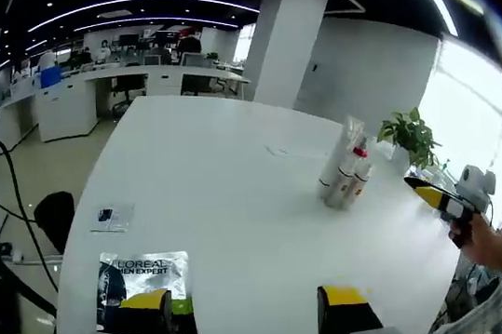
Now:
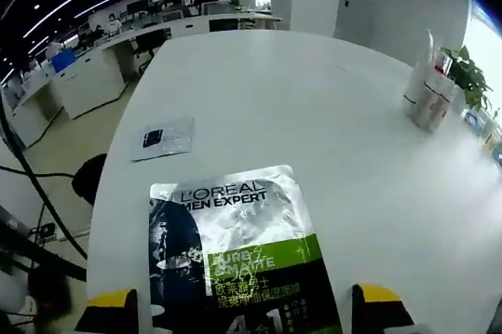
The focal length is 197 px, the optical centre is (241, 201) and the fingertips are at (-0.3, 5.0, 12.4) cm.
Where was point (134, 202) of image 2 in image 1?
[89, 261]
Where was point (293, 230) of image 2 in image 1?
[179, 294]
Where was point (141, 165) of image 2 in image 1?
[95, 235]
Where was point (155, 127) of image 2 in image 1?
[107, 206]
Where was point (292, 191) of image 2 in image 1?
[183, 270]
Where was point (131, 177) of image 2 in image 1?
[88, 243]
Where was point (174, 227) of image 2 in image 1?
[113, 282]
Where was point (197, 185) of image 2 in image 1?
[128, 258]
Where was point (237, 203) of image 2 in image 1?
[149, 273]
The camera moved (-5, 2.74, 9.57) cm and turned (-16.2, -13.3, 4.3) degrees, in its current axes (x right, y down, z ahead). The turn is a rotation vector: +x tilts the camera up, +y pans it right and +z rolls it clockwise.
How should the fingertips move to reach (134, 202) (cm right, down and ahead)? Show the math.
In image 1: (89, 261)
Lens distortion: too large to triangulate
Depth ≈ 14.8 cm
Right of the camera ≈ -9.0 cm
Down from the camera ≈ 0.1 cm
From the fingertips = (right, down, depth) - fingertips = (-9.0, 0.1, 14.8) - (-0.3, 5.0, 12.4) = (-8.7, -4.9, 2.4) cm
Between the fingers? no
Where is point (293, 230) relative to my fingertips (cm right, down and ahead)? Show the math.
In image 1: (179, 294)
Lens distortion: too large to triangulate
Depth ≈ 13.3 cm
Right of the camera = (x - centre x) × depth / focal length = (293 - 241) × 13.3 / 197 = 3.5 cm
Down from the camera = (y - centre y) × depth / focal length = (230 - 201) × 13.3 / 197 = 2.0 cm
From the fingertips = (right, down, depth) - fingertips = (3.5, 2.0, 13.3) - (-0.3, 5.0, 12.4) = (3.8, -3.0, 0.9) cm
Between the fingers? no
